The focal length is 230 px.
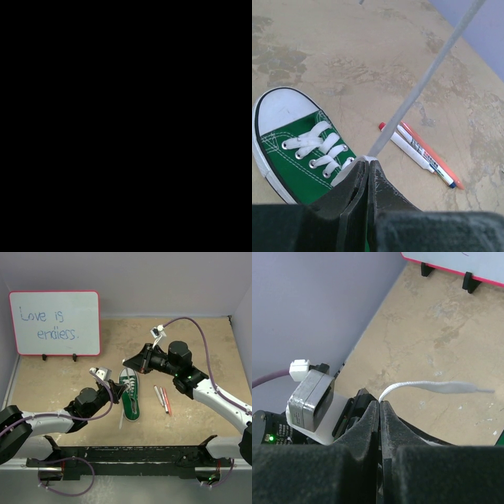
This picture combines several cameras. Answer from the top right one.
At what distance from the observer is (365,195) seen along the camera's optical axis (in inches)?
3.54

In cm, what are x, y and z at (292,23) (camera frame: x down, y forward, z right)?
(-17.3, 38.3, -14.5)

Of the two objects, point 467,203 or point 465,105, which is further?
point 465,105

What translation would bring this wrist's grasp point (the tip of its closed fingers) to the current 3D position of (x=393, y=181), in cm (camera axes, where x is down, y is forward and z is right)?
(4.8, 15.3, 2.7)

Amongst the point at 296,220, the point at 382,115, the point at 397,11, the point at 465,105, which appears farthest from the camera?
the point at 397,11

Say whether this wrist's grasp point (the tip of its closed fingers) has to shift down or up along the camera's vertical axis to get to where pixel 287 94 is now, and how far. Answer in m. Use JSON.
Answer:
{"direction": "up", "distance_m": 0.062}

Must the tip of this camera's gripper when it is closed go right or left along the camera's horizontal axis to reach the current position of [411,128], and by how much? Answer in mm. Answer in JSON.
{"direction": "right", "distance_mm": 58}

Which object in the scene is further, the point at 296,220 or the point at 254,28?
the point at 254,28

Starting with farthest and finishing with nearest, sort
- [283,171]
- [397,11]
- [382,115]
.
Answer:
[397,11] → [382,115] → [283,171]

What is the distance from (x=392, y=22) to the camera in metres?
0.53

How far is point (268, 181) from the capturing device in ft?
0.76

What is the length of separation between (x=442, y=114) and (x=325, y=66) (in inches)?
8.87

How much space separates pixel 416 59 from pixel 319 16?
21.1 centimetres

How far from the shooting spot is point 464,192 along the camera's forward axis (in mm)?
342

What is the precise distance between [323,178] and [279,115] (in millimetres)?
82

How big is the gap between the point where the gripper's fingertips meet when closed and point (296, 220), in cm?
11.7

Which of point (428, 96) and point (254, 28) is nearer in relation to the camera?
point (254, 28)

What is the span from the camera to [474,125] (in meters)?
0.45

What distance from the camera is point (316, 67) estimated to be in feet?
1.16

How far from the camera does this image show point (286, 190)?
0.717ft

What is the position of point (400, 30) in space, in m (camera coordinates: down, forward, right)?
(-0.220, 0.521, 0.052)

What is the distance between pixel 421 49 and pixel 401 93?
17.1cm

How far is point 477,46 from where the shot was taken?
0.64 metres

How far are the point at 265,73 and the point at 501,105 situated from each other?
50.2cm

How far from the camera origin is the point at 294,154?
0.753 ft

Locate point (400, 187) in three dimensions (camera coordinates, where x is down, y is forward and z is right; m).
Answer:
(0.083, 0.301, 0.031)

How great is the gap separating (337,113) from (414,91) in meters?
0.15
